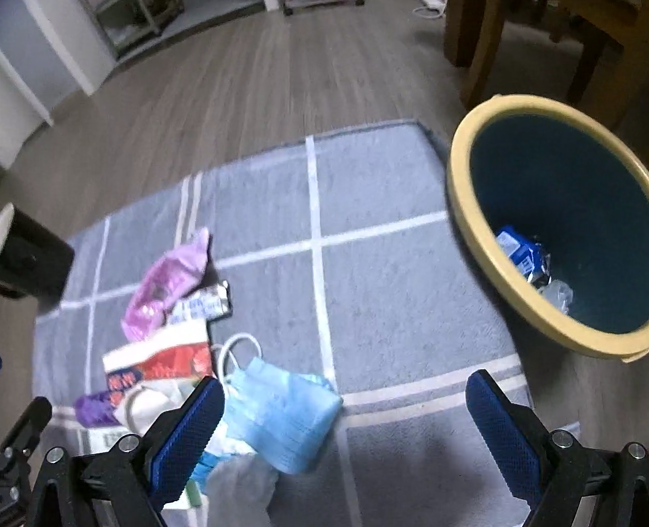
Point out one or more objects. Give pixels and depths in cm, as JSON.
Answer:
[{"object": "mask", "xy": [281, 421], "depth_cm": 15.8}]

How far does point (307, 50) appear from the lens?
80.6cm

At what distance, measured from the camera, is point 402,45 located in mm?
753

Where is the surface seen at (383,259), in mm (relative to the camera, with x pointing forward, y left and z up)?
(221, -43, 3)

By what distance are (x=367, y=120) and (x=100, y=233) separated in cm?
54.6

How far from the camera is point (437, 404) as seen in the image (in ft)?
0.569

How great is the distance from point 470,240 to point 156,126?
3.109 feet

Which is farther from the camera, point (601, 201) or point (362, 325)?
point (601, 201)

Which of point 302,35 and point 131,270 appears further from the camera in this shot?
point 302,35

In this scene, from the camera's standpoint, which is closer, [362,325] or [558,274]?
[362,325]

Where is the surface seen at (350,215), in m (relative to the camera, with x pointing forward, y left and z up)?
(0.241, -0.020, 0.038)

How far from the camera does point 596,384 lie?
1.052 feet

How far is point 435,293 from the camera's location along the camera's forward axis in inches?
7.99

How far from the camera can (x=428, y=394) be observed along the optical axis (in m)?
0.177

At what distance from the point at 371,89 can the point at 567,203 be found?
1.752 feet

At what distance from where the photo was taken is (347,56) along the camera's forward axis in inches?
29.58

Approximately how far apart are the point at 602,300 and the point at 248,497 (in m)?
0.422

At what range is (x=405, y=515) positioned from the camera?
14.5 cm
